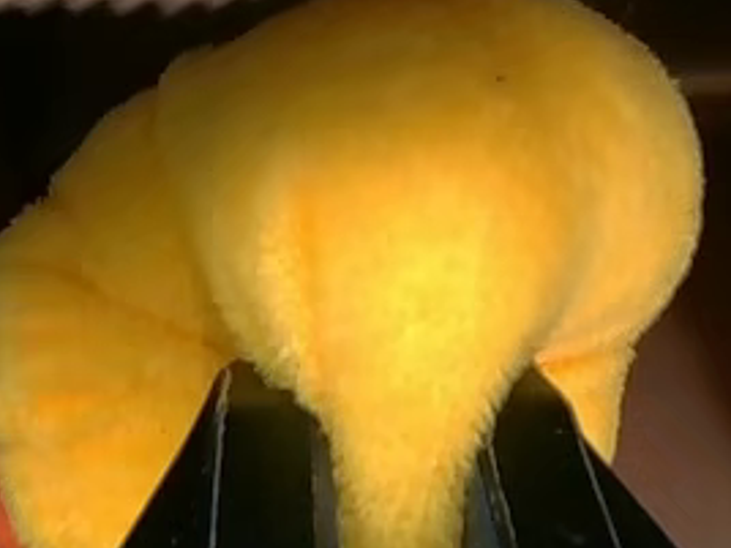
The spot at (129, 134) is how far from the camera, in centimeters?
10.5
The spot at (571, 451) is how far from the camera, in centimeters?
7.3
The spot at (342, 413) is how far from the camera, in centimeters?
7.3
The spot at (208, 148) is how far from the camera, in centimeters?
8.8
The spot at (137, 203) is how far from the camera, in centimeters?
10.0
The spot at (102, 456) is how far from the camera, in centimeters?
10.0
